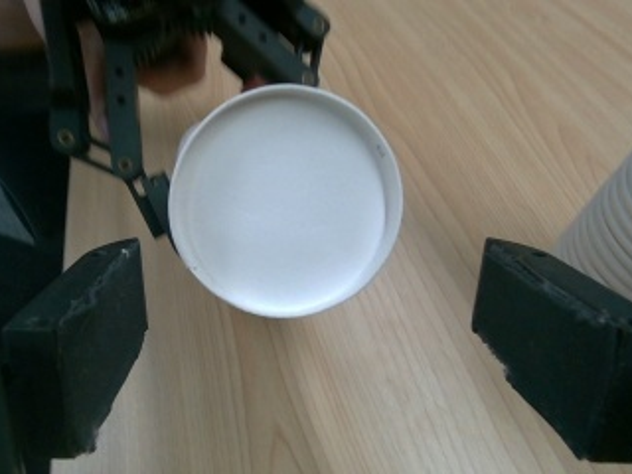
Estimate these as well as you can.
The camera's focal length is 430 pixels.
**Ignore everything else; how wide is the white paper cup located at column 285, row 202 in m? No need to be exact.**
~0.07 metres

**Please tell me the depth of the white paper cup located at column 285, row 202 as seen from the camera. Measure in m. No need to be exact.**
~0.14 metres

